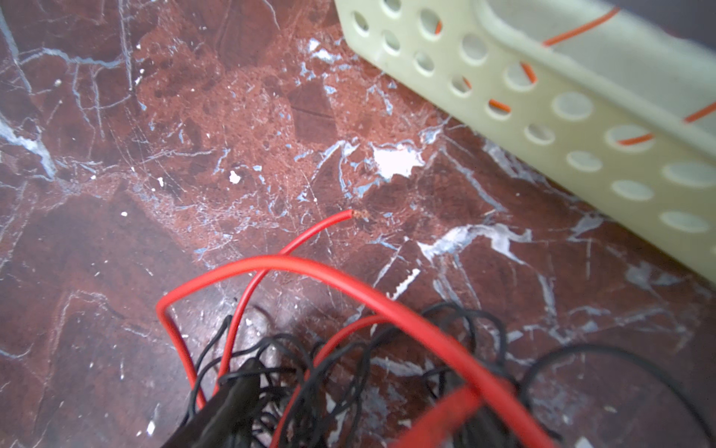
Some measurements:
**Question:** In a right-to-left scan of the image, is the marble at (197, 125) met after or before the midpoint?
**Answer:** after

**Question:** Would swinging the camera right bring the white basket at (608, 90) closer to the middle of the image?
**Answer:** yes

